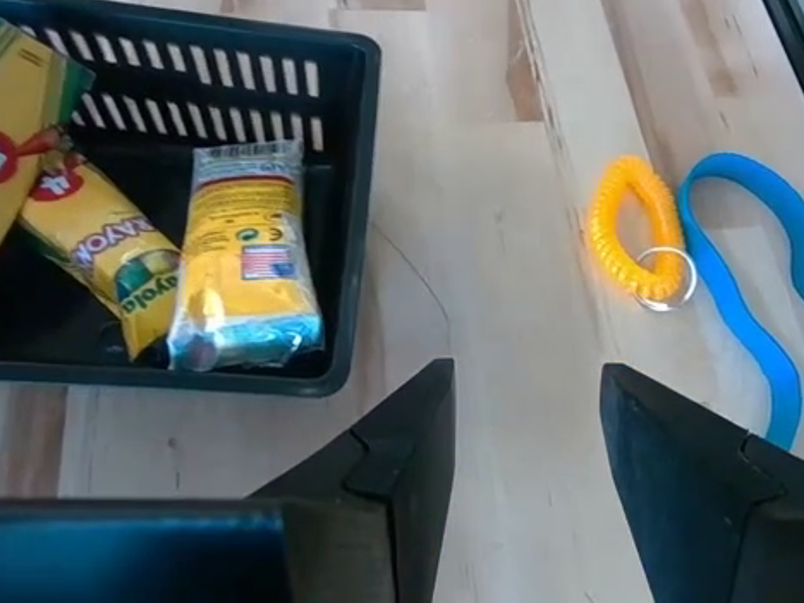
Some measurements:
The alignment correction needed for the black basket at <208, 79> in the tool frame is 3.8 inches to the left and 2.4 inches up.
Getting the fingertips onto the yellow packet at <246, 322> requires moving 2.6 inches to the left, 0.2 inches up and 1.0 inches forward.
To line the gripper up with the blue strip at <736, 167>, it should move 4.0 inches to the right and 1.1 inches up.
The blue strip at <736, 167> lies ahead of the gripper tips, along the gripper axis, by 5.8 inches.
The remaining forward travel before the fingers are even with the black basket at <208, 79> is 3.7 inches.
